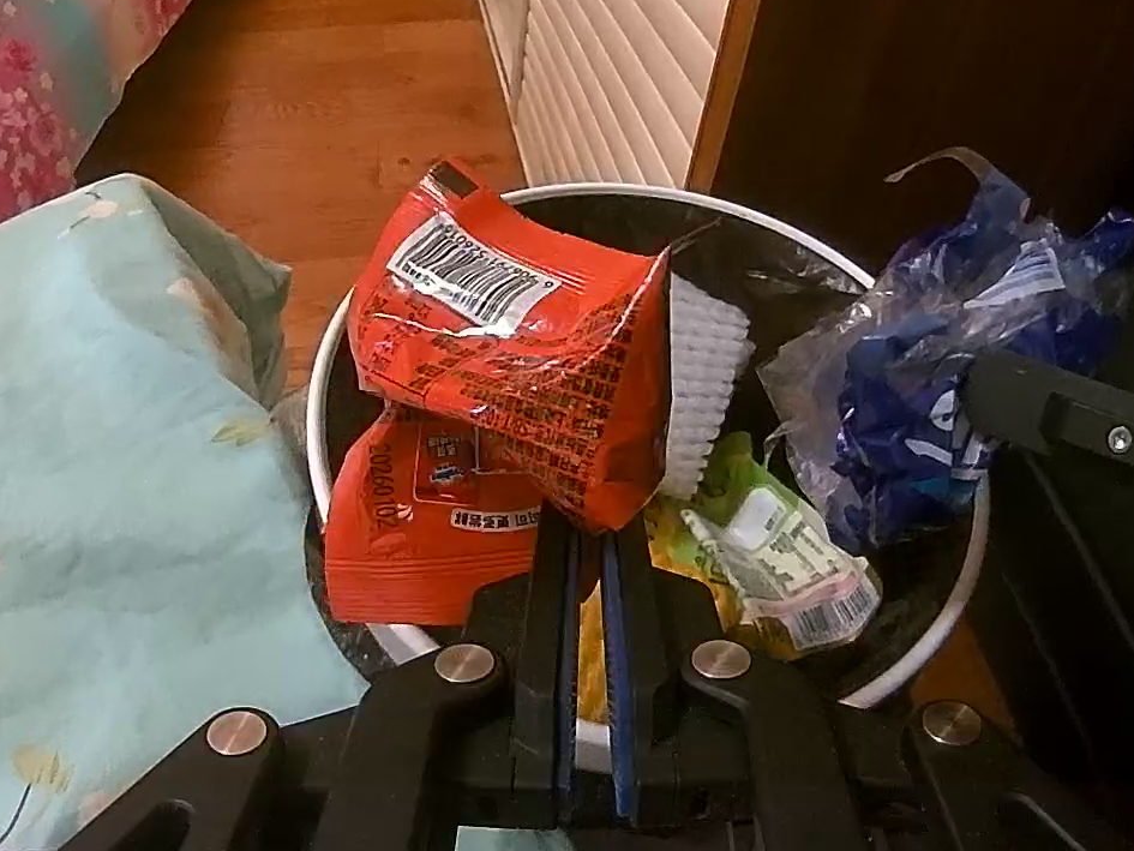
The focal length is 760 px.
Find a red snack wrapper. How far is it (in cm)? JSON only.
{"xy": [526, 333], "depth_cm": 9.7}
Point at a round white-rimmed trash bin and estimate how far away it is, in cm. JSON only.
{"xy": [759, 262], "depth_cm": 24.8}
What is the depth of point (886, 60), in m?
0.280
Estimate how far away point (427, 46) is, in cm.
119.4
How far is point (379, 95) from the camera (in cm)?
107.3
